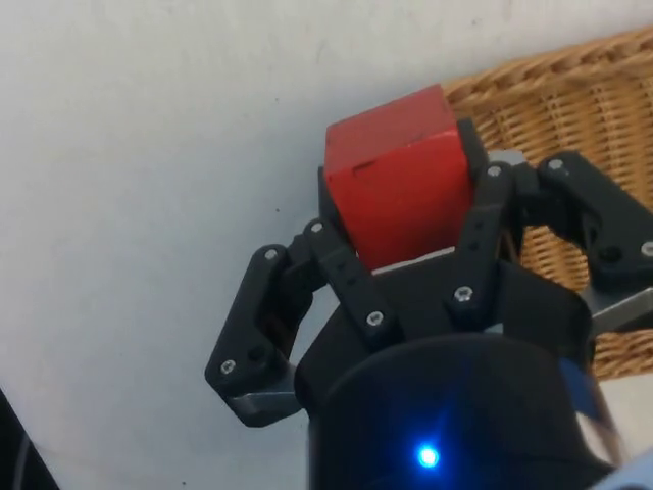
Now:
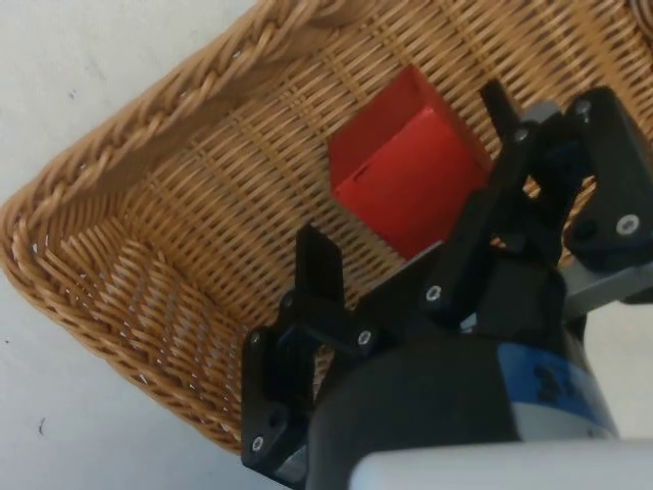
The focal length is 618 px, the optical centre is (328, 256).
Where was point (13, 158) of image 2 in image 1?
[392, 56]
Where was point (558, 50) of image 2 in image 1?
out of view
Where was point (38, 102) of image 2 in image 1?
[443, 17]
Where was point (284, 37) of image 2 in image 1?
out of view
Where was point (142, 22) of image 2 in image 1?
out of view
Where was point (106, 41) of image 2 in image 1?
out of view
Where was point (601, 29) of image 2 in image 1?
out of view
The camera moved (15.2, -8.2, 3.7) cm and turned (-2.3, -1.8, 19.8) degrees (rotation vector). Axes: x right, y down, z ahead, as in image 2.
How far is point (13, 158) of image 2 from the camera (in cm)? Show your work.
In image 1: (392, 56)
Lens distortion: small
Corrected for the turn = (392, 56) rotated by (2.3, 1.8, -19.8) degrees = (335, 15)
Shift in x = 335 - 13 = 322 px
Pixels from centre = 335 - 328 = 7 px
Depth = (focal length · move right - pixels from centre · move ahead) / shift = (618 · 15.2 - 7 · 3.7) / 322 = (9393.6 - 25.9) / 322 = 9367.7 / 322 = 29.1 cm
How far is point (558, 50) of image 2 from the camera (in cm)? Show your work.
In image 1: out of view, so can't triangulate
Estimated depth ≈ 27.5 cm
